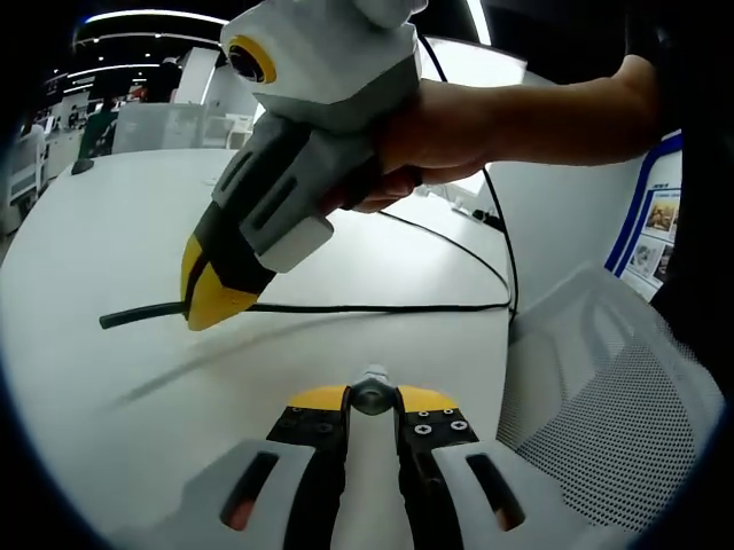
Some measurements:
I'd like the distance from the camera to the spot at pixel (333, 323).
Somewhere near 8.0 inches.
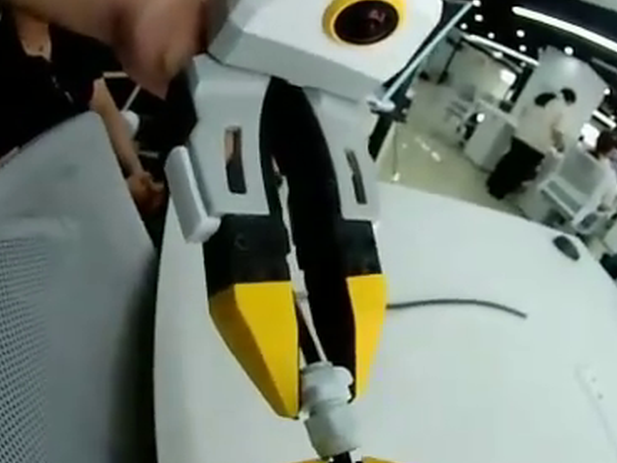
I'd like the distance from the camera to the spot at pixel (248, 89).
Somewhere near 4.8 inches.
